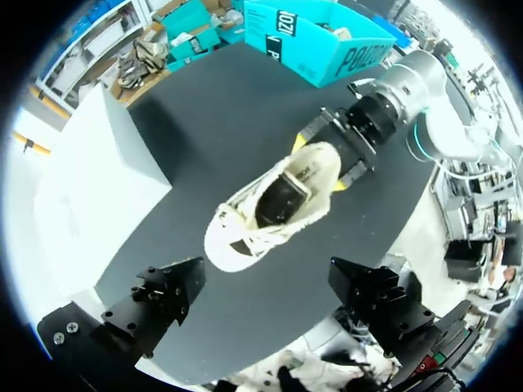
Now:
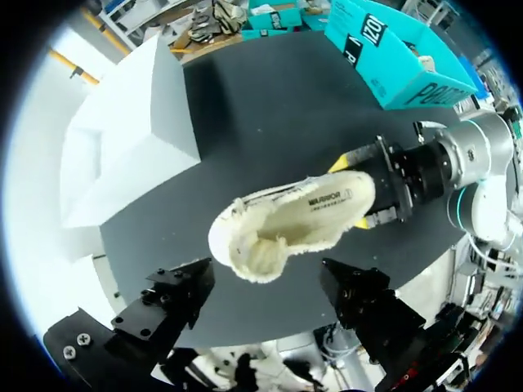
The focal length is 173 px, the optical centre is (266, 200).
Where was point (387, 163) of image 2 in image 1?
[339, 126]
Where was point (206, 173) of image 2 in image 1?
[180, 196]
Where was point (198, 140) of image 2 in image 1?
[164, 169]
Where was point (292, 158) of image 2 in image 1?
[253, 155]
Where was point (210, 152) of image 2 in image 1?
[178, 176]
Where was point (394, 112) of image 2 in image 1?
[328, 86]
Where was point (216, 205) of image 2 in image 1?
[201, 219]
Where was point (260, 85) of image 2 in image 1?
[204, 103]
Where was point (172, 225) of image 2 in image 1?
[165, 258]
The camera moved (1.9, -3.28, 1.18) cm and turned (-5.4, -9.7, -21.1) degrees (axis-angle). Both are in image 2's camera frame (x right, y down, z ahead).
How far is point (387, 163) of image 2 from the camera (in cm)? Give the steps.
Match in image 1: (339, 126)
Lens distortion: too large to triangulate
Estimated depth ≈ 19.7 cm
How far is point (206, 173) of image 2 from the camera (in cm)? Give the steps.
Match in image 1: (180, 196)
Lens distortion: too large to triangulate
Estimated depth ≈ 29.0 cm
